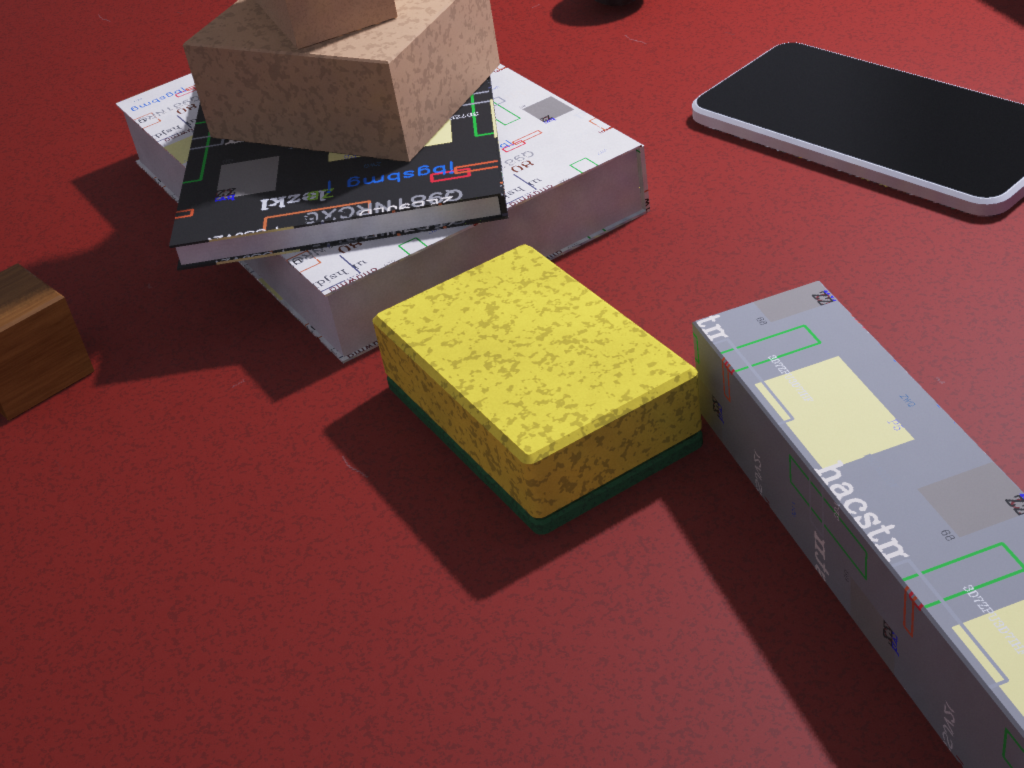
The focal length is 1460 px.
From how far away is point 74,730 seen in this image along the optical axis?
411 millimetres

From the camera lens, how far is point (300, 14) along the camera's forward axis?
535 mm

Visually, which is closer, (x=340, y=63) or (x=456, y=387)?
(x=456, y=387)

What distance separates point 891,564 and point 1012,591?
2.9cm

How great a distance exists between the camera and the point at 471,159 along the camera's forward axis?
54.6cm

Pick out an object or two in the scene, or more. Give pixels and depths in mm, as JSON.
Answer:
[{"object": "phone", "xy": [876, 125], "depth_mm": 589}]

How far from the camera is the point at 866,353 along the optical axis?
431 mm

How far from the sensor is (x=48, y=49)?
0.787 m

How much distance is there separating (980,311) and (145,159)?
369 millimetres

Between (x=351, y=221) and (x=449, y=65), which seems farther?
(x=449, y=65)

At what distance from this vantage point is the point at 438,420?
47.9 centimetres

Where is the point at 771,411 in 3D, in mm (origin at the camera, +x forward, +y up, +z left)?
(417, -8, -74)

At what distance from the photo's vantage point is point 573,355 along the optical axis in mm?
460

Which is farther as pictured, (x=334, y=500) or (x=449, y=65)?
(x=449, y=65)

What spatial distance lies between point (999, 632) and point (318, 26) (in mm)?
330

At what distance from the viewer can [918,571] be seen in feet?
1.190

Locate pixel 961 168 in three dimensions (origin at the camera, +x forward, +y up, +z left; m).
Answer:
(0.555, 0.082, -0.170)

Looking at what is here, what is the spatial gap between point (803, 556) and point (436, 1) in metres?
0.264
